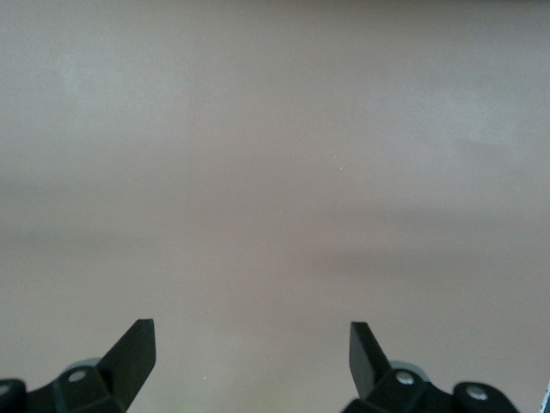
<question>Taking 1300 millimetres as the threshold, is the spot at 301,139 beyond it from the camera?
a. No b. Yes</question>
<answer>a. No</answer>
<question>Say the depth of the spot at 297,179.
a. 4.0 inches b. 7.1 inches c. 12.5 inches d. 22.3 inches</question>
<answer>d. 22.3 inches</answer>
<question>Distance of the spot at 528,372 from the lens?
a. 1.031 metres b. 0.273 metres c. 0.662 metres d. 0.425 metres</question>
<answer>c. 0.662 metres</answer>
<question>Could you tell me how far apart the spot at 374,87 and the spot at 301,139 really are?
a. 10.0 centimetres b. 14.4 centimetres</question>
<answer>b. 14.4 centimetres</answer>
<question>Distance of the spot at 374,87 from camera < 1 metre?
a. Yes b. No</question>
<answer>a. Yes</answer>
